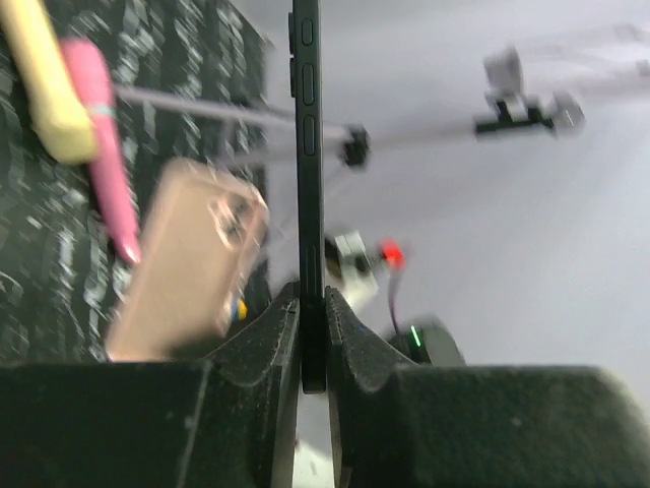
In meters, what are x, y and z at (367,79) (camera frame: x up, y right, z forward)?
(0.350, 0.104, 0.830)

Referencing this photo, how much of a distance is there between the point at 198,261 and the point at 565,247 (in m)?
0.649

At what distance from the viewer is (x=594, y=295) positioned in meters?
0.670

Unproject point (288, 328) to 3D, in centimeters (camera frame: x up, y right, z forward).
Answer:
(-2.1, -0.7, 10.1)

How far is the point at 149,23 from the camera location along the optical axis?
1.759 feet

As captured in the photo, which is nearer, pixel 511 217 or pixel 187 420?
pixel 187 420

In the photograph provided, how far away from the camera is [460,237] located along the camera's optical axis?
29.62 inches

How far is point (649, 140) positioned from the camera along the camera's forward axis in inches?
25.58

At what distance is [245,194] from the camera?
0.301 m

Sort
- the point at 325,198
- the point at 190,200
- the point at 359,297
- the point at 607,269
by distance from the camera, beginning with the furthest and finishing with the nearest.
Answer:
the point at 325,198 > the point at 607,269 > the point at 359,297 > the point at 190,200

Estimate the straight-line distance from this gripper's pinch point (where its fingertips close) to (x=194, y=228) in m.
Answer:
0.165

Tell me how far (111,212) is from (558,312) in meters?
0.713

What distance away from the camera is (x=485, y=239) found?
2.414 feet

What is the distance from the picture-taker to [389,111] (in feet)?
2.664

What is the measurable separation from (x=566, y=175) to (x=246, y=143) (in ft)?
1.929

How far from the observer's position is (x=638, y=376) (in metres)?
0.647

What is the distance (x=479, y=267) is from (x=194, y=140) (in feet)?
1.797

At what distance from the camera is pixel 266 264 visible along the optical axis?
840 mm

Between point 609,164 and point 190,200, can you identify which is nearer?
point 190,200

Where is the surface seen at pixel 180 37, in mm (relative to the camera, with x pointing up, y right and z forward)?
(318, -208, 597)

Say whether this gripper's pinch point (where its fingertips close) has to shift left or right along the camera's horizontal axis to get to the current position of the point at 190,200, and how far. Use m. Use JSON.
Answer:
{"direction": "left", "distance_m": 0.085}

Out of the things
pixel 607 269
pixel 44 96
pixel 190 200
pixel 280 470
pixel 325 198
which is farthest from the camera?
pixel 325 198

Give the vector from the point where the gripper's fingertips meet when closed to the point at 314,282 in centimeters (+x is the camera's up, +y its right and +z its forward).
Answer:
(0.7, 0.1, -2.7)

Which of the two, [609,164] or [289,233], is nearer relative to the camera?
[609,164]

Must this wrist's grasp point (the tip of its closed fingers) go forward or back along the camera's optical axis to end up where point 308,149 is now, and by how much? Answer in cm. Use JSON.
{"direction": "back", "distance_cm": 3.0}

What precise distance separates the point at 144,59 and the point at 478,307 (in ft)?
2.215

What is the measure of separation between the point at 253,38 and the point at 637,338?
90.1cm
